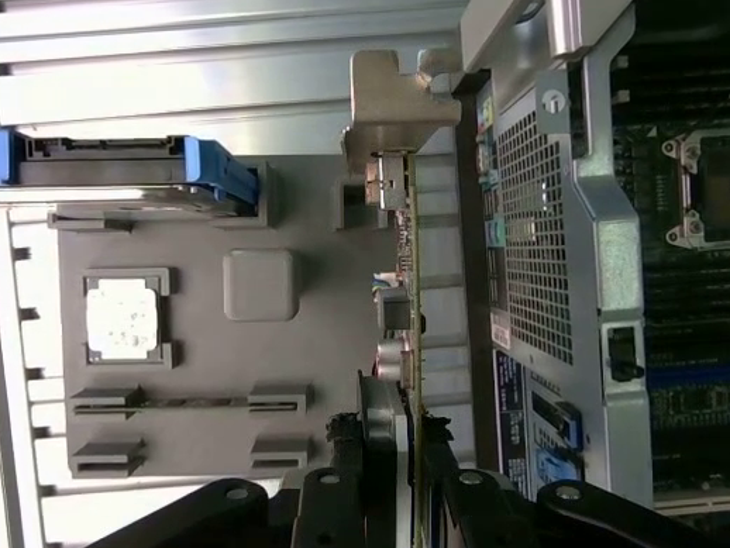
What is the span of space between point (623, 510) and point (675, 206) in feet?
1.002

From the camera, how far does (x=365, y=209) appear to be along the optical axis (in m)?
0.334

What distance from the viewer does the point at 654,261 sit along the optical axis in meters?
0.351

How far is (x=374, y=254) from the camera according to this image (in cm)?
36.1

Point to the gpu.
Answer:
(405, 302)

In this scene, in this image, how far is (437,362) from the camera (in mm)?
371

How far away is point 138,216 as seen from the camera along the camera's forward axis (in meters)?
0.333

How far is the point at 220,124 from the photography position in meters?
0.361

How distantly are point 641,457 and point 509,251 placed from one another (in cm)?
13.2

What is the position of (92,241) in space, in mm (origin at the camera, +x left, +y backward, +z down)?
(175, -353, -21)

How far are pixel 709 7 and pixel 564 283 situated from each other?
0.623 ft

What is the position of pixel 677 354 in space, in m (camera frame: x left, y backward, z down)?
(-0.199, -0.354, 0.051)

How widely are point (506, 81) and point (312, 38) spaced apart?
138 mm

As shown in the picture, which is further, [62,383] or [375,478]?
[62,383]

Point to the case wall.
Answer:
(543, 183)

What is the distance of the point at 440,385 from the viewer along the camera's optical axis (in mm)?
371

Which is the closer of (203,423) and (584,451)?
(584,451)

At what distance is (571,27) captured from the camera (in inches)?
7.98

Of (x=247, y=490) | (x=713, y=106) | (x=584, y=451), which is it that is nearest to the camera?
(x=247, y=490)
